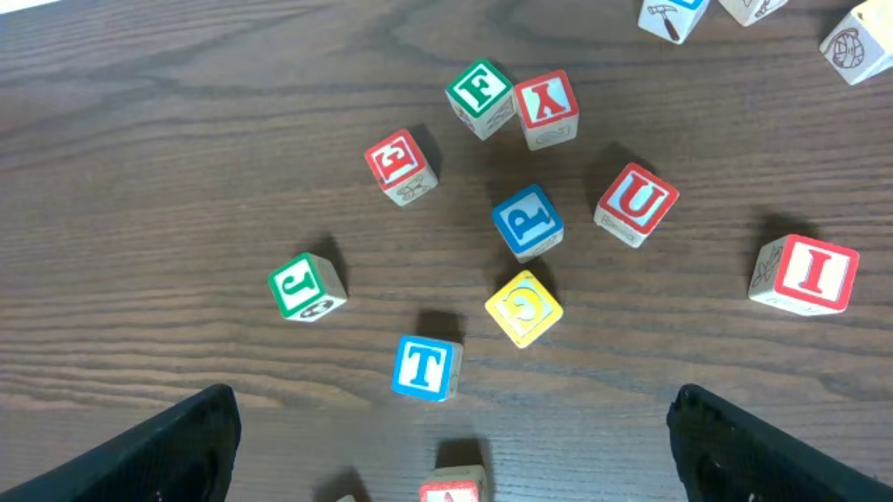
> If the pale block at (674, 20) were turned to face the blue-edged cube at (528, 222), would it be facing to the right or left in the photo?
left
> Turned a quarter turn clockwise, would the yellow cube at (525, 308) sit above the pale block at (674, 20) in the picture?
yes
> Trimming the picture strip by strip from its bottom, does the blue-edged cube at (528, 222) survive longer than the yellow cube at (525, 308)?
yes
